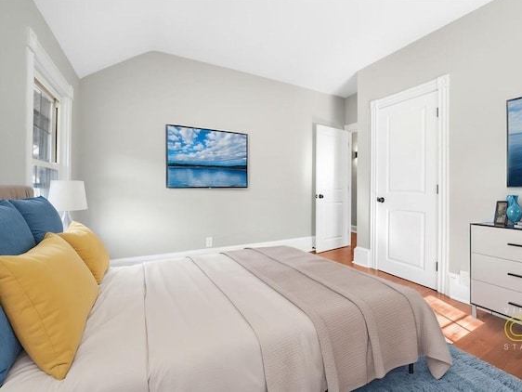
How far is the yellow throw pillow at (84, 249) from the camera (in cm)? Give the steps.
Opposite edges: (69, 224), (107, 271)
Real size ≈ 34.1 cm
Size in pixels = sqrt((107 - 69)^2 + (271 - 224)^2) = 60 px
Focal length ≈ 270 px
Depth = focal length * real size / size in pixels = 270 * 34.1 / 60 = 153.4 cm
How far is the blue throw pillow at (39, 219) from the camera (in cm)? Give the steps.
Opposite edges: (10, 199), (38, 243)
Real size ≈ 26.5 cm
Size in pixels = sqrt((38 - 10)^2 + (243 - 199)^2) = 52 px
Depth = focal length * real size / size in pixels = 270 * 26.5 / 52 = 137.6 cm
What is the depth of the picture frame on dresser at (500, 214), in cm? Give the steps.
Opposite edges: (502, 200), (500, 226)
Real size ≈ 21.6 cm
Size in pixels = sqrt((502 - 500)^2 + (226 - 200)^2) = 26 px
Depth = focal length * real size / size in pixels = 270 * 21.6 / 26 = 224.3 cm
